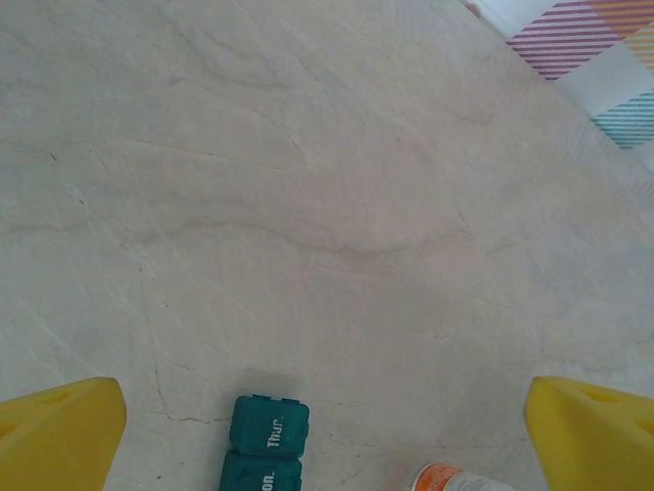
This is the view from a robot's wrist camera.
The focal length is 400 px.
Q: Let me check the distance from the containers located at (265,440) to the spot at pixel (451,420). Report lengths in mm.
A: 164
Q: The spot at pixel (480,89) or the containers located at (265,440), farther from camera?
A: spot at pixel (480,89)
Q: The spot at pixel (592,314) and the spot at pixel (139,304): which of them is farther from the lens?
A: spot at pixel (592,314)
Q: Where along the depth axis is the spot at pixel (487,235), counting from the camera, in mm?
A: 379
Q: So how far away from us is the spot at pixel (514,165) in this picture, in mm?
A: 425
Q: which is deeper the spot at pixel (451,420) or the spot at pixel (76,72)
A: spot at pixel (451,420)
